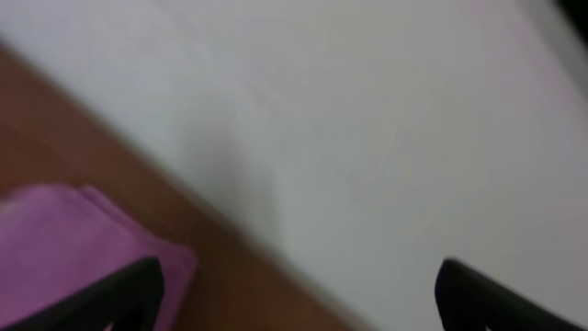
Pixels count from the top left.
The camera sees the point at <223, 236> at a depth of 0.369 metres.
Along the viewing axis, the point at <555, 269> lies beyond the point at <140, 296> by 0.287 metres.
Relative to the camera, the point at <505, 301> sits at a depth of 0.066 metres.
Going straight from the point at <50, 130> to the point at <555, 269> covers 0.602 metres.
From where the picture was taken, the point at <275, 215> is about 0.403 metres away.
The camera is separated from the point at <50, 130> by 0.297 metres.
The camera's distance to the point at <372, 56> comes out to 0.291 metres.
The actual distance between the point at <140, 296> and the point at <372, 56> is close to 0.278 metres.
